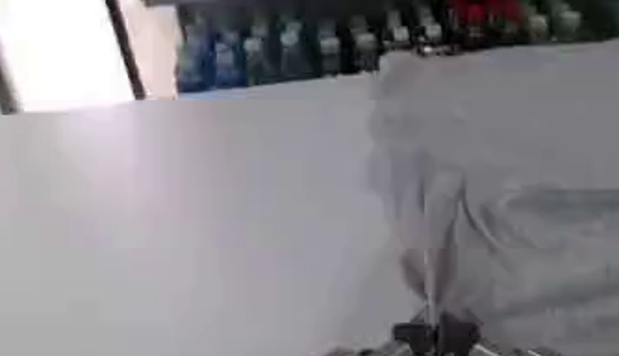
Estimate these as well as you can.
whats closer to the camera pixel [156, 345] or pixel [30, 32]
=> pixel [156, 345]
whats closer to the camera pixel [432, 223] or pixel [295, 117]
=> pixel [432, 223]
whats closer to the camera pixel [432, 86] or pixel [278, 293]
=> pixel [278, 293]
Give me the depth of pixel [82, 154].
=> 43.3 centimeters
